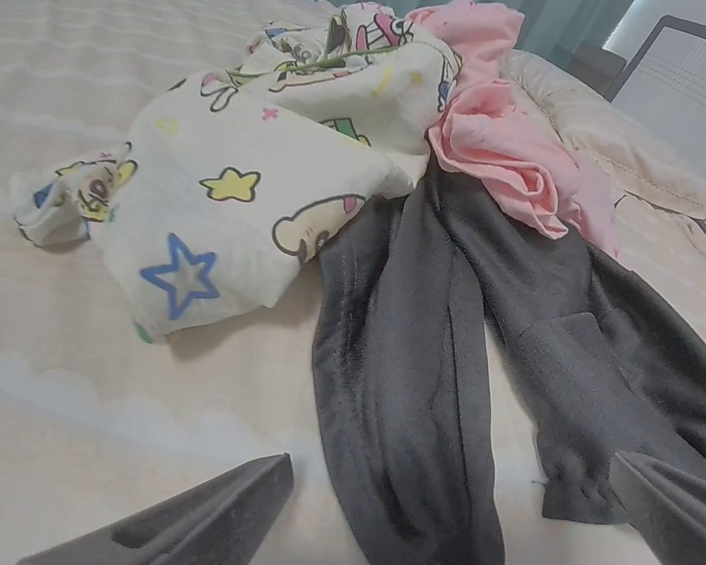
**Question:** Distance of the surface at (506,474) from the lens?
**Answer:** Its depth is about 5 inches.

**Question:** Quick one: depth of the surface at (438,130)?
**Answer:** I'd say 7 inches.

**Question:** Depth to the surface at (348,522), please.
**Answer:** Approximately 4 inches.

